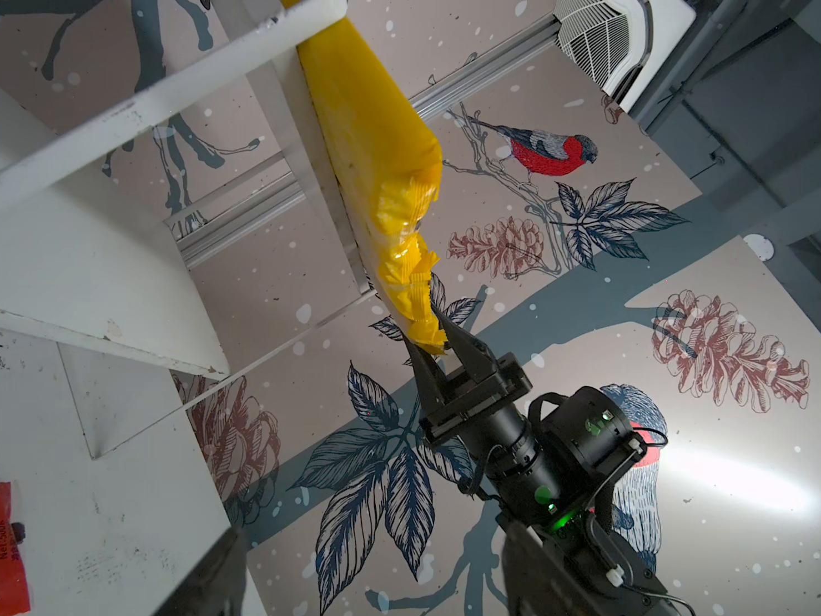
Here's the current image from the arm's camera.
> How far are the tips of the gripper jaws from the top yellow pack? Measure in mm.
about 117 millimeters
